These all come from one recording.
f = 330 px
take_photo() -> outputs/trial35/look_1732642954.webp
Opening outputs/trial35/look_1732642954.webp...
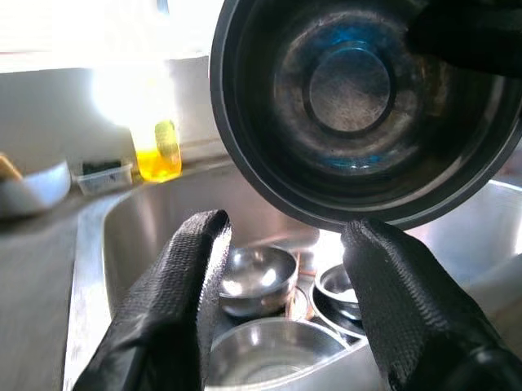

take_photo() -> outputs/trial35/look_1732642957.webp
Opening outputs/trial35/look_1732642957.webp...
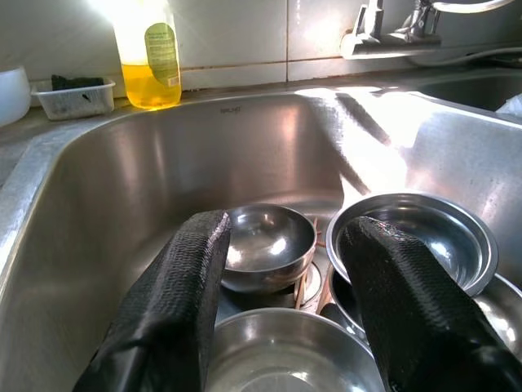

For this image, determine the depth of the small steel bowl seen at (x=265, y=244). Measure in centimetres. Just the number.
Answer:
44.2
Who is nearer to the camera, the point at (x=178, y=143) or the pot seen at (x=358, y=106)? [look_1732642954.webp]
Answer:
pot seen at (x=358, y=106)
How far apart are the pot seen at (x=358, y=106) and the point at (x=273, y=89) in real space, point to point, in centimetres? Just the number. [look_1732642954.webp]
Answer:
4.4
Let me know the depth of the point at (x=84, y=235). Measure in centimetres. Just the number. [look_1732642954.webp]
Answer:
37.9
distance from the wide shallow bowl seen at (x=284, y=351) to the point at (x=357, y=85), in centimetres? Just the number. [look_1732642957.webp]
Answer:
41.6
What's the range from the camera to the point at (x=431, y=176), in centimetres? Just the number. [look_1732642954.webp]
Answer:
14.9
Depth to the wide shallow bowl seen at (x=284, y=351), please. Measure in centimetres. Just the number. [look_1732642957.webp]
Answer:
28.5
